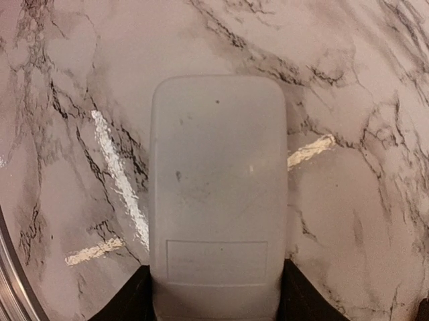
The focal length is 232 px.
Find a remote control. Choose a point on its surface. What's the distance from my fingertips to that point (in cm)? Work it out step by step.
Where the fingertips would meet: at (214, 274), depth ≈ 9.4 cm
Remote control: at (218, 193), depth ≈ 8.1 cm
Forward = object depth - fingertip depth = 8.1 - 9.4 = -1.3 cm
Right of the fingertips ≈ 0.1 cm
Down from the fingertips ≈ -3.9 cm
Total distance = √(forward² + right² + down²) = √((-1.3)² + 0.1² + (-3.9)²) = 4.1 cm
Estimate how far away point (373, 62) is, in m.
0.104
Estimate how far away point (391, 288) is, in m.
0.090
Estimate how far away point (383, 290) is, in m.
0.090
